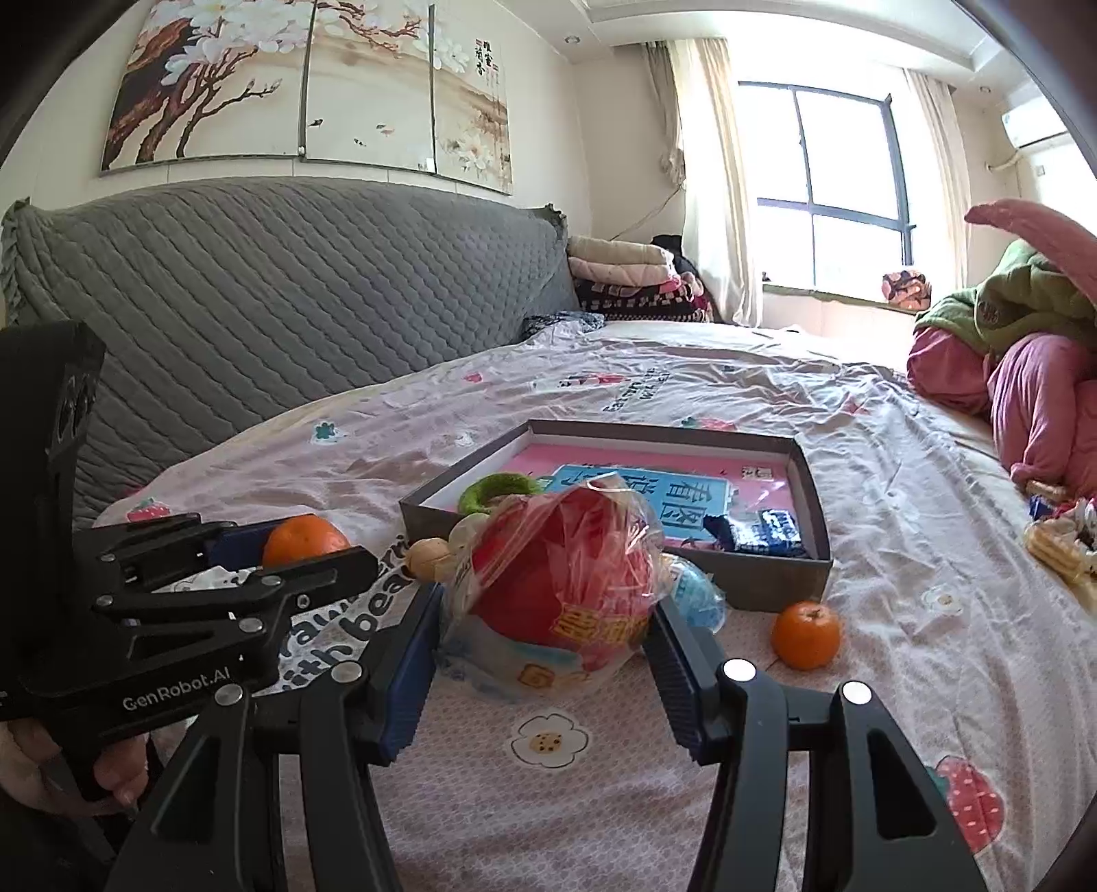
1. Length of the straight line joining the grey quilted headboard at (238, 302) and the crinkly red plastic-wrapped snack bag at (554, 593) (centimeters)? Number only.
86.4
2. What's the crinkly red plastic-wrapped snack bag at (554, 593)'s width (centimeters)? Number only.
5.2
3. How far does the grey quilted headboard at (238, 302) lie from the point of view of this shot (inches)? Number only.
23.6
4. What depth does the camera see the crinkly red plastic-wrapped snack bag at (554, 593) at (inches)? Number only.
3.7
